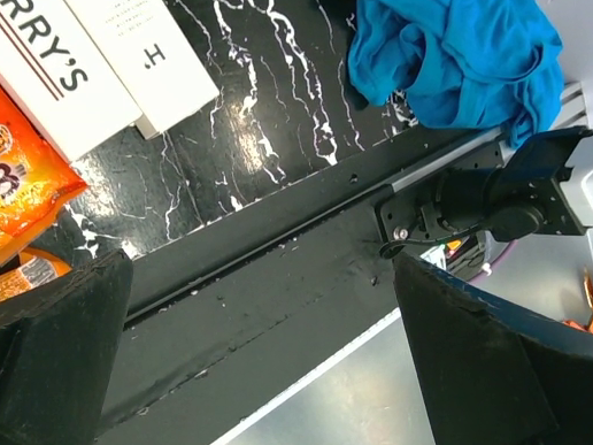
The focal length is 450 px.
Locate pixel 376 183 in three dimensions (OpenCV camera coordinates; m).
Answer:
(0.080, -0.040, 0.457)

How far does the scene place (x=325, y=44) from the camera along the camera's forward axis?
40.7 centimetres

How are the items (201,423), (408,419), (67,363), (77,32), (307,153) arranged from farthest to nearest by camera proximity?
(408,419)
(307,153)
(201,423)
(77,32)
(67,363)

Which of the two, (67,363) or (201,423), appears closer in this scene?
(67,363)

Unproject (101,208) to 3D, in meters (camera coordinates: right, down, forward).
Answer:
(-0.139, -0.010, 0.311)

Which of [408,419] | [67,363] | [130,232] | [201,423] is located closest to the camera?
[67,363]

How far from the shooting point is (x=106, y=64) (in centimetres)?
27.5

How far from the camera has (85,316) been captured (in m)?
0.11

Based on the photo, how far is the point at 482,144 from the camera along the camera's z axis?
0.53m

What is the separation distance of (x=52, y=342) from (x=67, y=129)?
0.698 ft

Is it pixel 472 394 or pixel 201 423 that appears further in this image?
pixel 201 423

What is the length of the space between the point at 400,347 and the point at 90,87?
374 mm

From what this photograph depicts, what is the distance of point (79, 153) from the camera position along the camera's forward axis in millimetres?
271

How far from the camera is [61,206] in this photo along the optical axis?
0.911 ft

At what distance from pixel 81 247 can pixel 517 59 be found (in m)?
0.45

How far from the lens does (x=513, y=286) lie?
56.8 cm

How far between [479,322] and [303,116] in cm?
32.4

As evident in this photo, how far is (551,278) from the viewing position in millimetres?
611

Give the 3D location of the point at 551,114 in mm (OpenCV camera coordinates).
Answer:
(289, -123, 518)

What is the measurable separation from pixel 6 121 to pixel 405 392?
1.416 feet

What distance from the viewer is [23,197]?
0.863ft

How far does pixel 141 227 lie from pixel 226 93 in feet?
0.41
